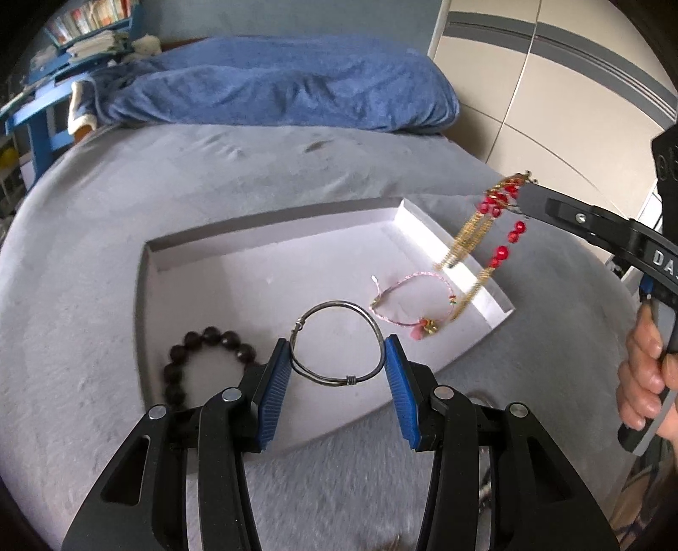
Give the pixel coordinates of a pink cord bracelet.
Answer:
[407,296]

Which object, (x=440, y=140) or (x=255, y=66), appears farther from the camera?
(x=440, y=140)

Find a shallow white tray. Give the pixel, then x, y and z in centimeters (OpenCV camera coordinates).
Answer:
(237, 263), at (-9.4, -1.6, 22.9)

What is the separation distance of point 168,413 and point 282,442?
9.3 centimetres

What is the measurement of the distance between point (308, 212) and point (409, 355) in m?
0.16

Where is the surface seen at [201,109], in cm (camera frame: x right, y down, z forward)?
(-40.3, -50.2, 56.7)

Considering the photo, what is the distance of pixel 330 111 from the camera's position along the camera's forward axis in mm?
700

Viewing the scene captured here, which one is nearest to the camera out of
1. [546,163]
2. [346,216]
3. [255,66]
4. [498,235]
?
[346,216]

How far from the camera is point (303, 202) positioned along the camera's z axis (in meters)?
0.33

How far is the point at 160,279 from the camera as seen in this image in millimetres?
195

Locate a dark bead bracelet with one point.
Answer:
[198, 359]

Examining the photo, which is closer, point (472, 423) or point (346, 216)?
point (472, 423)

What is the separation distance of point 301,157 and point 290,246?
26.1cm

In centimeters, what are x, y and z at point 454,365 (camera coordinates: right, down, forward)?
(9.7, 7.1, 19.6)

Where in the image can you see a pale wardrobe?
(550,98)

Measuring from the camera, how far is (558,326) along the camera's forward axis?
254mm

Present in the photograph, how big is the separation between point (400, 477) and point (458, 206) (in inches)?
17.17

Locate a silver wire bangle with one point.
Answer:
(334, 343)

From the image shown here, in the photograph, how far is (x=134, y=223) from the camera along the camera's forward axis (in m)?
0.24

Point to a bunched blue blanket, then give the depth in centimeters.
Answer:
[275,80], 60.7 centimeters

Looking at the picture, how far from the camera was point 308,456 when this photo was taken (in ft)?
0.43

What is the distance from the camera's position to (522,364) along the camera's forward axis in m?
0.21

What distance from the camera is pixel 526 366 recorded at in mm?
205
